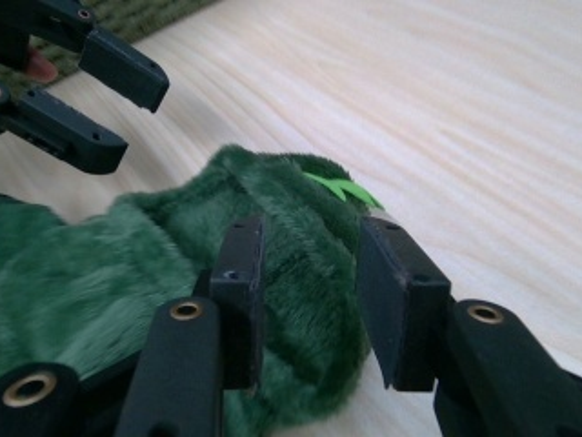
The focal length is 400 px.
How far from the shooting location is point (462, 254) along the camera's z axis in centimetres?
18.4

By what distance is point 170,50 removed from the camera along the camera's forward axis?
305 mm

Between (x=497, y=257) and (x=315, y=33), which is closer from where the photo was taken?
(x=497, y=257)

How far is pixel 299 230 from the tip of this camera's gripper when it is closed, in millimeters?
24

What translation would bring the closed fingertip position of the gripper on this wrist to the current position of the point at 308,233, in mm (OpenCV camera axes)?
(2, -1, 21)

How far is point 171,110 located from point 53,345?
0.595ft

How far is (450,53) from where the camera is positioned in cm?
26.6

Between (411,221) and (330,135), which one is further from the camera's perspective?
(330,135)

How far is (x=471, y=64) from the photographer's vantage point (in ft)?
0.84

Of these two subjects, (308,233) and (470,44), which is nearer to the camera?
(308,233)

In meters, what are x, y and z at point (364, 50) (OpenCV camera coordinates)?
(0.051, -0.117, 0.278)

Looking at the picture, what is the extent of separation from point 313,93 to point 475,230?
0.13m

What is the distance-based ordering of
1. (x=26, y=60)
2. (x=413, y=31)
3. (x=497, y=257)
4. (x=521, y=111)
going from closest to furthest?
(x=497, y=257) → (x=26, y=60) → (x=521, y=111) → (x=413, y=31)

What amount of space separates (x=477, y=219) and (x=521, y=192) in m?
0.03

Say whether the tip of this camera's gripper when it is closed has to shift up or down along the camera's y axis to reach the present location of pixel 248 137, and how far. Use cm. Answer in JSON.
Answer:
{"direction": "up", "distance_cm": 5.6}

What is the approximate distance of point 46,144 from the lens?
0.15 m

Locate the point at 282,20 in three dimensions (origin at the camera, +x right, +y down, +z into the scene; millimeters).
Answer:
(-7, -155, 310)

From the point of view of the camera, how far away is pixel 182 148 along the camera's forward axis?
24.1cm

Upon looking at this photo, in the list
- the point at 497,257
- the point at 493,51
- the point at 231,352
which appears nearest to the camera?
the point at 231,352

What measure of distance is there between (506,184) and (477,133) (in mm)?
37

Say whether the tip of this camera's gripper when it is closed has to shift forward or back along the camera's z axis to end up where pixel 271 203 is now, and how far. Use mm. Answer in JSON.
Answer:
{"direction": "forward", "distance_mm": 30}

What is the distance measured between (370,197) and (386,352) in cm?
10.0

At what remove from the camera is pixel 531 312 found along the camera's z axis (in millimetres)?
166

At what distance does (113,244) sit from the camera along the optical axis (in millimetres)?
143

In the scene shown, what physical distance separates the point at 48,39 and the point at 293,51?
0.16m

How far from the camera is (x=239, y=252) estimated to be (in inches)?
3.19

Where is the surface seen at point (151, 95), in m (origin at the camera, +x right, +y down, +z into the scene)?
(-0.068, -0.060, 0.190)
